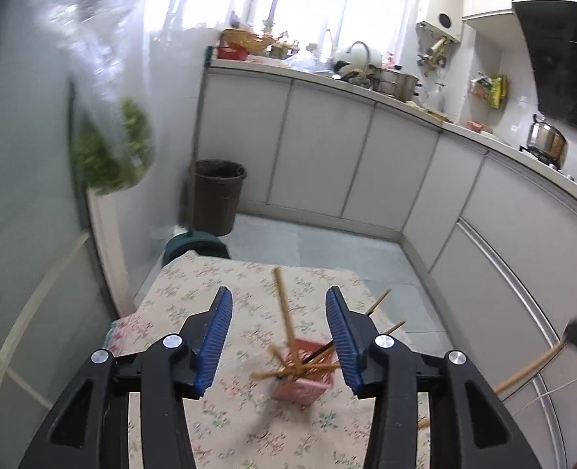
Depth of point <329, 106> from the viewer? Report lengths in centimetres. 106.6 cm
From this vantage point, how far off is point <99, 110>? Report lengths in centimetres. 14.4 cm
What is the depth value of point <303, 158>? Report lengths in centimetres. 120.4 cm
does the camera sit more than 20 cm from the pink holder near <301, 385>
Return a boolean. true
